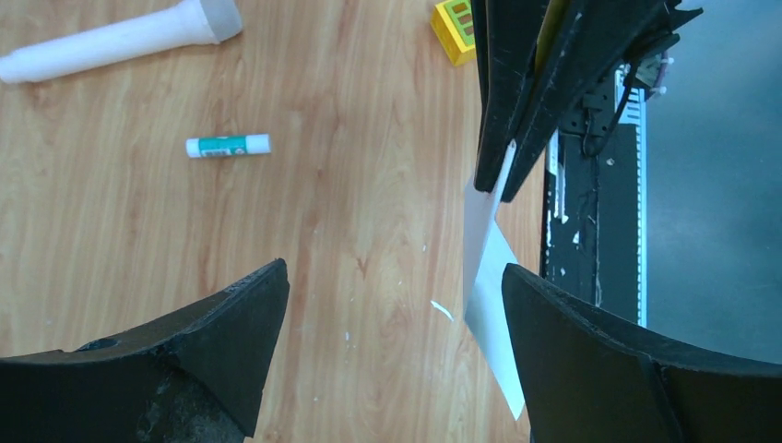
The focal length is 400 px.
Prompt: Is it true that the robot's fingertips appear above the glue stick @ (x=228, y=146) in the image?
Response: No.

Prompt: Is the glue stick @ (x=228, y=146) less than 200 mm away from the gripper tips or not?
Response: no

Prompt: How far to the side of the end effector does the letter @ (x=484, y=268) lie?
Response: Just about 34 mm right.

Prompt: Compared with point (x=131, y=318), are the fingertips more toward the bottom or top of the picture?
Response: The fingertips are closer to the top edge than point (x=131, y=318).

